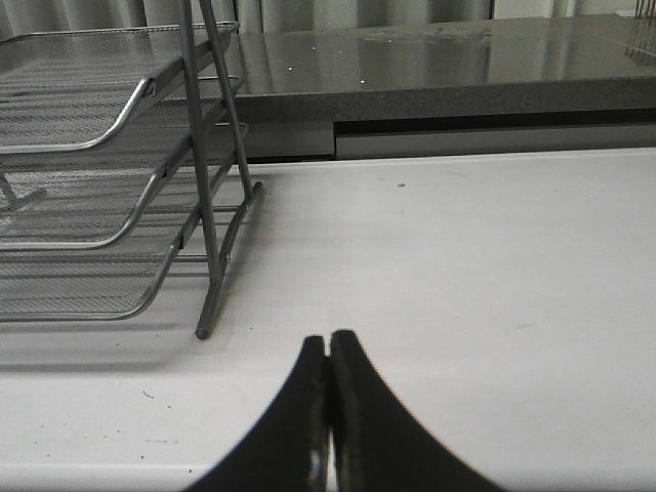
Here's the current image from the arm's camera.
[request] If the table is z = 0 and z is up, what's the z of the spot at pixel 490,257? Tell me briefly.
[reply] It's 0 millimeters up.
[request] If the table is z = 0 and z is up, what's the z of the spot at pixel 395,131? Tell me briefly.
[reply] Its height is 35 millimeters.
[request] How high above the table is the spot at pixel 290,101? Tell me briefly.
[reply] Its height is 85 millimeters.
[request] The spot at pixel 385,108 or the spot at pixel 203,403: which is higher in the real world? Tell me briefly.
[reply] It's the spot at pixel 385,108.
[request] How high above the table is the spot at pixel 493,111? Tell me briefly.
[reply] Its height is 59 millimeters.
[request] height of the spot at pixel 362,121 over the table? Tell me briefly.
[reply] Its height is 50 millimeters.
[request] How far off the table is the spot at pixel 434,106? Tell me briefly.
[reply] It's 70 millimeters up.
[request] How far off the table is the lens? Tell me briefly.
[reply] It's 257 millimeters up.
